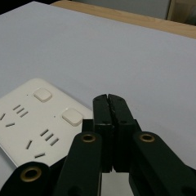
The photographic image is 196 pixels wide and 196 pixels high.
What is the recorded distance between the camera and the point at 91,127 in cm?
8.4

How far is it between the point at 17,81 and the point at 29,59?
5.3 cm

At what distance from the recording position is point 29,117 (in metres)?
0.15

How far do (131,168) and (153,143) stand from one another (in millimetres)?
16

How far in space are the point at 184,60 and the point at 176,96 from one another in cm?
7.5

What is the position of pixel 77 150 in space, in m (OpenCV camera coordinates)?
(-0.007, 0.018, 0.062)

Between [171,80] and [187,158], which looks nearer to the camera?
[187,158]

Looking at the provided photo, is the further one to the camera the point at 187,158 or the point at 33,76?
the point at 33,76

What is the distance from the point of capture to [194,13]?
164.6 cm

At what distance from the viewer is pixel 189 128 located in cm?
16.8

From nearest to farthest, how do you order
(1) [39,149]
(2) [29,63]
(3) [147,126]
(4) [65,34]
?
(1) [39,149], (3) [147,126], (2) [29,63], (4) [65,34]

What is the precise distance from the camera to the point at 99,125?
0.250 feet

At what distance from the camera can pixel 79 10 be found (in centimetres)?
43.8

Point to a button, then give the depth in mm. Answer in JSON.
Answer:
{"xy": [72, 117], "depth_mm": 145}

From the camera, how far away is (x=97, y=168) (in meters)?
0.05

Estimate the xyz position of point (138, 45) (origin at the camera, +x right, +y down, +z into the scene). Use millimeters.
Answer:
(62, -82, 277)

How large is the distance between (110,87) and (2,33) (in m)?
0.26

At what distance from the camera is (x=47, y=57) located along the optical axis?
26.6 cm
